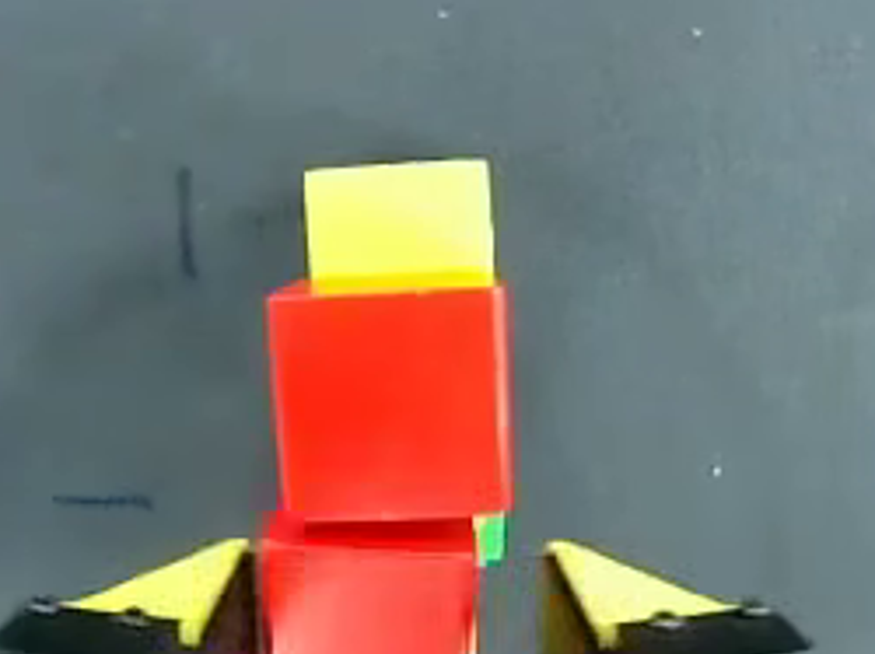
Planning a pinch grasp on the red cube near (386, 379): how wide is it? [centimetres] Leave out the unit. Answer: 2.9
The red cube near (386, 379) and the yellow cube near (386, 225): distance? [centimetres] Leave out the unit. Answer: 3.5
